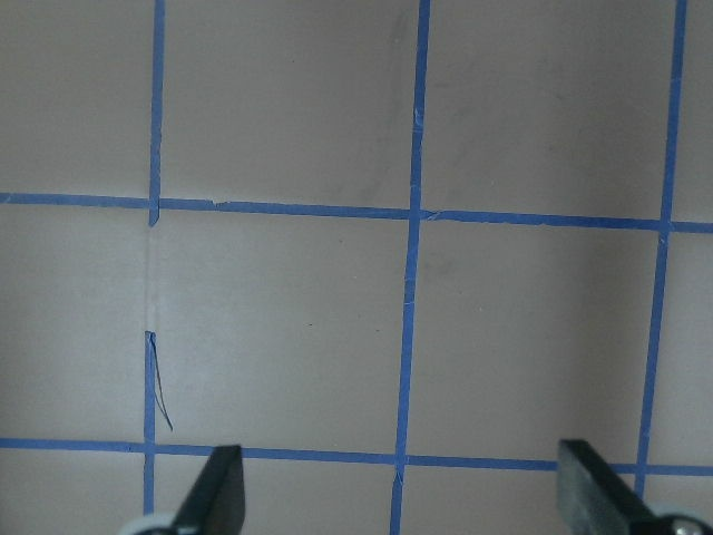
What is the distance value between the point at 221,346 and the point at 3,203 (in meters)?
0.244

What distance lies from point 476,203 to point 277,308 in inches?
8.37

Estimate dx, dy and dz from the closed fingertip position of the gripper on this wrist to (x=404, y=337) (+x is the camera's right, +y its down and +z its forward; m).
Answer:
(0.033, 0.009, 0.338)

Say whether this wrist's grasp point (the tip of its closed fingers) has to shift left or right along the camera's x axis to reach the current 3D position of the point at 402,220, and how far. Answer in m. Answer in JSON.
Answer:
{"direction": "right", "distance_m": 0.030}

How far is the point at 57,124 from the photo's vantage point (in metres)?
0.481

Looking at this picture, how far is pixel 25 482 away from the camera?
510 mm

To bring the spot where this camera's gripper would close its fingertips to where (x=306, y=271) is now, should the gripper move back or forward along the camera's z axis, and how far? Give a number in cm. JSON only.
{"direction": "forward", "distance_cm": 33.3}

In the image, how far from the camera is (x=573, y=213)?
48.9 cm

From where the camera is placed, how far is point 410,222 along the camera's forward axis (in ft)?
1.605

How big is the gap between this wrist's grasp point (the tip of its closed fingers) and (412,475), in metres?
0.382

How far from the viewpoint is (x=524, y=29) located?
47.4 cm

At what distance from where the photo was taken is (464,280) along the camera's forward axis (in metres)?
0.494

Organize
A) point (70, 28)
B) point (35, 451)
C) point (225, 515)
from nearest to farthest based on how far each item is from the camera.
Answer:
1. point (225, 515)
2. point (70, 28)
3. point (35, 451)

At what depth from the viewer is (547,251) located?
49.2cm

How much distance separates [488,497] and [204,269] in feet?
1.169

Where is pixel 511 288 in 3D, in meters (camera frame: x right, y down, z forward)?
(0.146, 0.020, 0.495)

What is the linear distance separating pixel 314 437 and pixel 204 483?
1.315ft

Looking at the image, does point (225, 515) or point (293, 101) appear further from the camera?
point (293, 101)

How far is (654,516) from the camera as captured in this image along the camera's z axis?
0.362 feet

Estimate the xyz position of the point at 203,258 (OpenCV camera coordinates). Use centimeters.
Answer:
(-14.7, -0.9, 49.2)

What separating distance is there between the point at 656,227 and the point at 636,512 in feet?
1.476

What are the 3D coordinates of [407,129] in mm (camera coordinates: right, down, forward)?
(45, -128, 482)

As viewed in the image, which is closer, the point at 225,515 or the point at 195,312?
the point at 225,515

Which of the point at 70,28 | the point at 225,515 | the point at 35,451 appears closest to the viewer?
the point at 225,515

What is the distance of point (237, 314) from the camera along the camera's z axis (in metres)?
0.496

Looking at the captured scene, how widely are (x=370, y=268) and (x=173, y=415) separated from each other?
0.786 ft

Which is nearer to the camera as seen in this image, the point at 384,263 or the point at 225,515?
the point at 225,515
